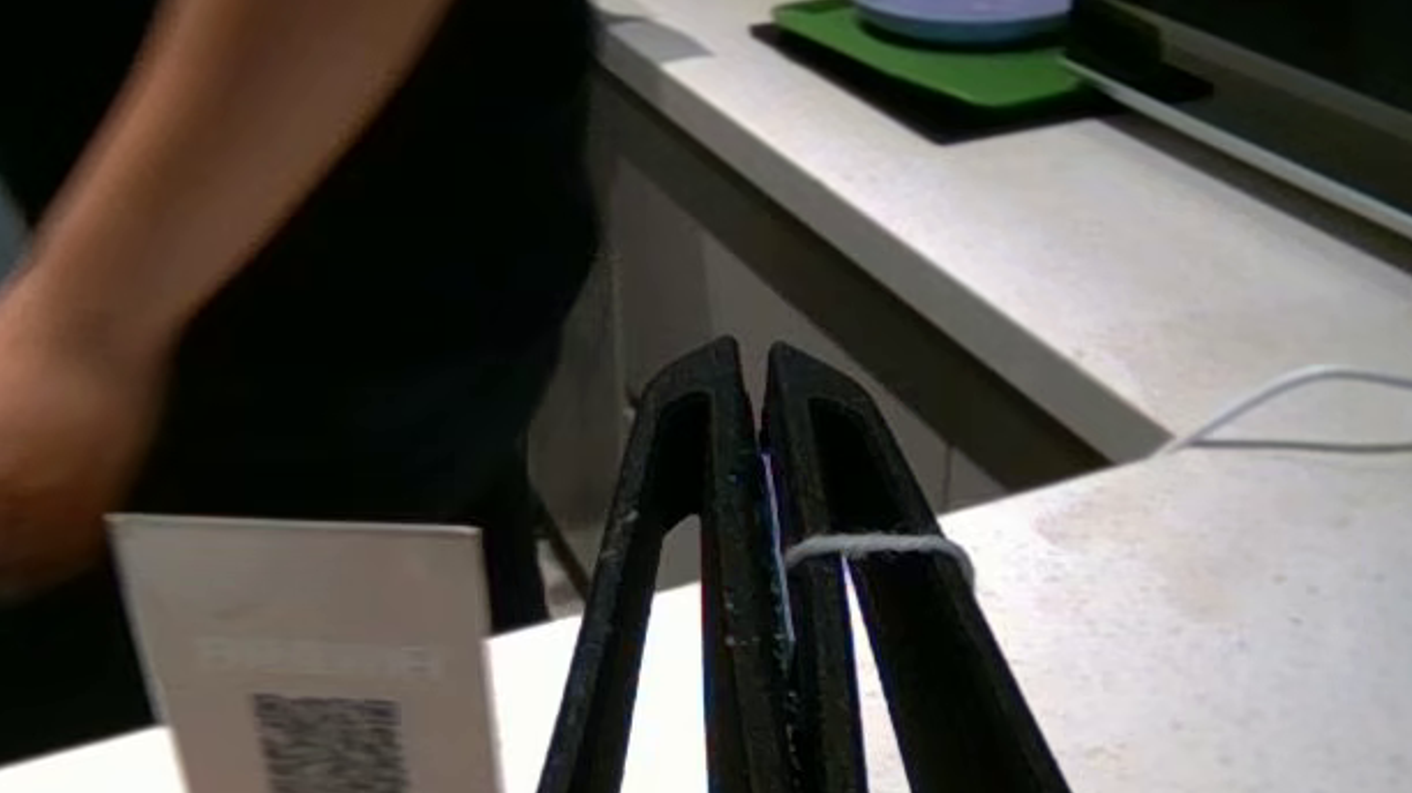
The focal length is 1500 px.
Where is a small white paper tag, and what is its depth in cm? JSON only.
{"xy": [310, 621], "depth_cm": 41.9}
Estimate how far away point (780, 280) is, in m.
1.150
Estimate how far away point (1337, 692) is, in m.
0.563
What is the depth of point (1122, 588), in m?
0.619
